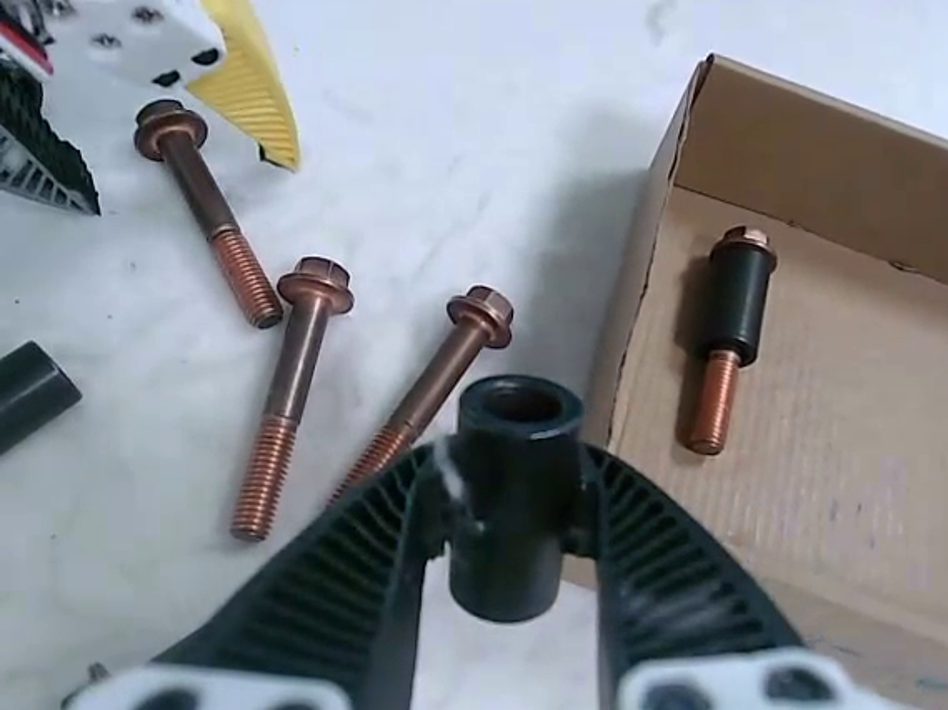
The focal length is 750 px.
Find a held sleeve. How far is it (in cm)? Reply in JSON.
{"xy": [518, 434], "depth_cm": 11.3}
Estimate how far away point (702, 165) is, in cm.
28.3
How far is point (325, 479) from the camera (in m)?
0.209
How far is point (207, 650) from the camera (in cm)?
8.3
